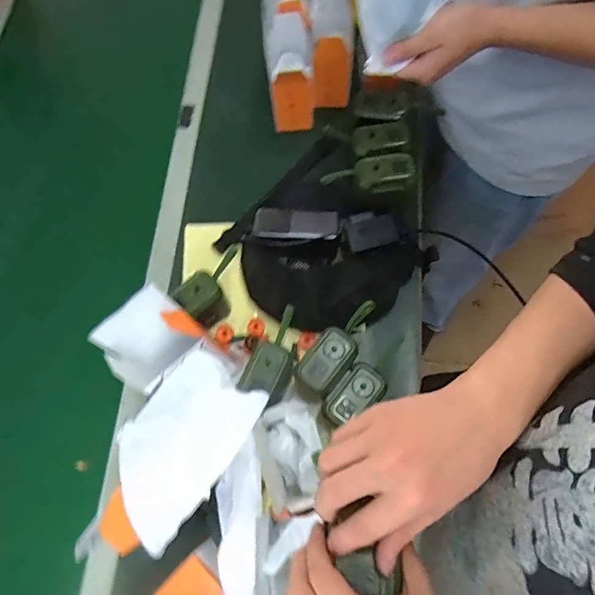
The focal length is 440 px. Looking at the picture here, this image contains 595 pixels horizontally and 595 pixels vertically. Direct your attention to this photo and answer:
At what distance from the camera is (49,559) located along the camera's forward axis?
2.715 feet

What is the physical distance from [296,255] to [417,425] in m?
0.460

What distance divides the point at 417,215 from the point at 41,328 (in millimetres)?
733

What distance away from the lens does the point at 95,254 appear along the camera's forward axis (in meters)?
0.994

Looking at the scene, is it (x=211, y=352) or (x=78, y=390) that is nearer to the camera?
(x=211, y=352)

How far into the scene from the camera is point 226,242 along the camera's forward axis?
73.1 centimetres

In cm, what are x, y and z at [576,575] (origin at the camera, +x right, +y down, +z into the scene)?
(14.2, 14.1, 22.6)

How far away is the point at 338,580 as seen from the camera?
0.278 m

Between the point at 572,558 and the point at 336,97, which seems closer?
the point at 572,558

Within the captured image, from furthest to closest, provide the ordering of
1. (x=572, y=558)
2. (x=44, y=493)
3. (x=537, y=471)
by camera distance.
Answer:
(x=44, y=493) → (x=537, y=471) → (x=572, y=558)

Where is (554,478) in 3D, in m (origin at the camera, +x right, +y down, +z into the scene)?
(0.144, 0.102, 0.249)

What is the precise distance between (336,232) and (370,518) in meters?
0.457

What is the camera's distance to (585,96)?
0.527 meters

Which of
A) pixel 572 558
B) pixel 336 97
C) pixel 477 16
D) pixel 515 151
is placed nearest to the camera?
pixel 572 558

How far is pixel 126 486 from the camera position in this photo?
483mm

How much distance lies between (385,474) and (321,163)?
0.529 metres

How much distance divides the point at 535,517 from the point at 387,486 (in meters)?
0.084

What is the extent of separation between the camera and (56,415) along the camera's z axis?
83.9 cm

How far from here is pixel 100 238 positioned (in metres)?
1.020

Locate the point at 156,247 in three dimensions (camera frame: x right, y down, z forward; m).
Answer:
(-0.238, -0.084, 0.748)

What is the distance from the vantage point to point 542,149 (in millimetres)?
622

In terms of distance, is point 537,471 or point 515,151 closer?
point 537,471

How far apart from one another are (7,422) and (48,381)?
3.60 inches
